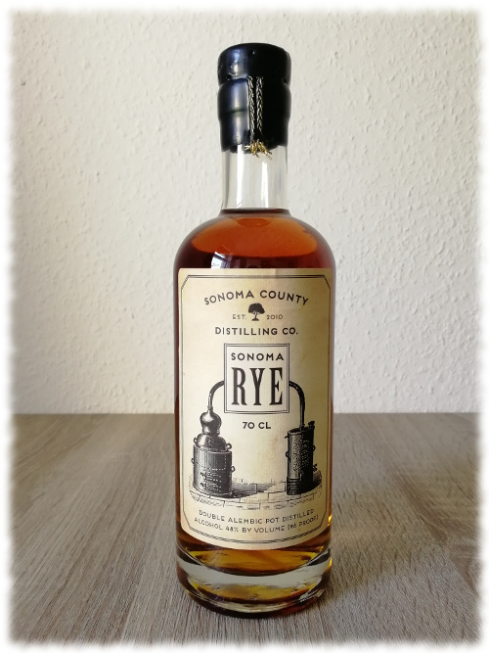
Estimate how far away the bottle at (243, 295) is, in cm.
26.1
